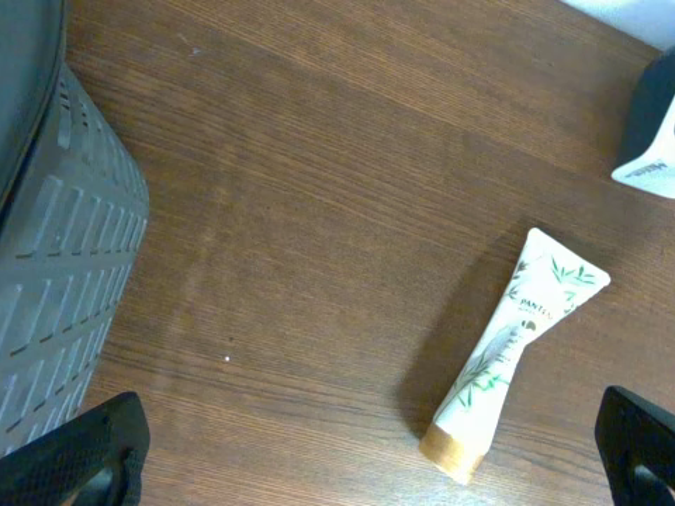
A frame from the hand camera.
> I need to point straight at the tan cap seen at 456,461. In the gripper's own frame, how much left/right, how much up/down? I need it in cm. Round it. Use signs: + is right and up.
(6, -23)
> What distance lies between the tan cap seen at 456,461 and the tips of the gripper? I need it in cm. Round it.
29
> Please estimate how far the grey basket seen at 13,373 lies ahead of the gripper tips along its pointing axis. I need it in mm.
58
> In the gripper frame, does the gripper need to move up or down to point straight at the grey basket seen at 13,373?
down
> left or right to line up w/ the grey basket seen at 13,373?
left
